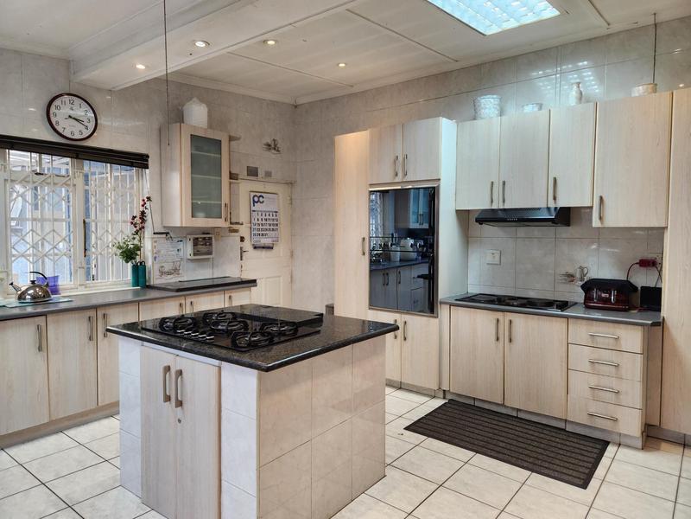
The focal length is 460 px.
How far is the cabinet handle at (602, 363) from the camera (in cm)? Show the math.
Edges: (588, 361), (619, 365)
Physical span ≈ 21.0 cm
Span in pixels = √((619 - 588)² + (365 - 361)²) = 31 px
Distance = focal length · physical span / span in pixels = 460 · 21.0 / 31 = 311.6 cm
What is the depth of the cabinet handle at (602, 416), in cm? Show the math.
Edges: (586, 413), (617, 420)
Physical span ≈ 22.3 cm
Span in pixels = √((617 - 586)² + (420 - 413)²) = 32 px
Distance = focal length · physical span / span in pixels = 460 · 22.3 / 32 = 320.6 cm
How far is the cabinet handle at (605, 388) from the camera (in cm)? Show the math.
Edges: (588, 386), (619, 392)
Physical span ≈ 21.7 cm
Span in pixels = √((619 - 588)² + (392 - 386)²) = 32 px
Distance = focal length · physical span / span in pixels = 460 · 21.7 / 32 = 311.9 cm
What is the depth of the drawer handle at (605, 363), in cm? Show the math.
Edges: (588, 361), (619, 365)
Physical span ≈ 21.0 cm
Span in pixels = √((619 - 588)² + (365 - 361)²) = 31 px
Distance = focal length · physical span / span in pixels = 460 · 21.0 / 31 = 311.6 cm
